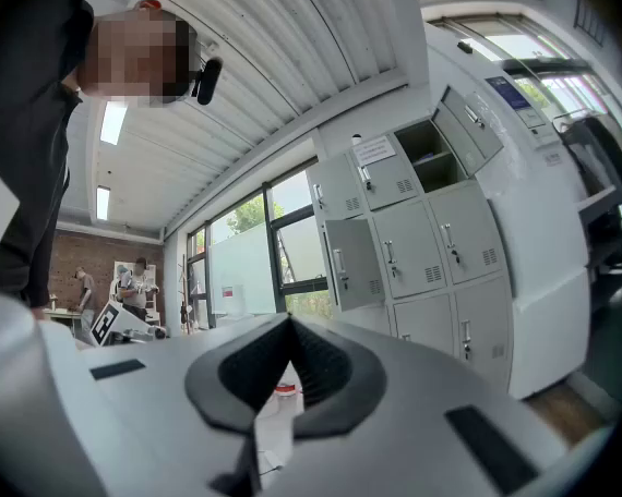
Find any lockers and give the pixel.
Answer:
(422, 240)
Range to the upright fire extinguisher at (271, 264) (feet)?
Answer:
Upright fire extinguisher not found
how far away is point (179, 176) from the camera in this shot
(in feet)
Answer:
6.4 feet
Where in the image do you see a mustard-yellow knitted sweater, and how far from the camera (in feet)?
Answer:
Not visible
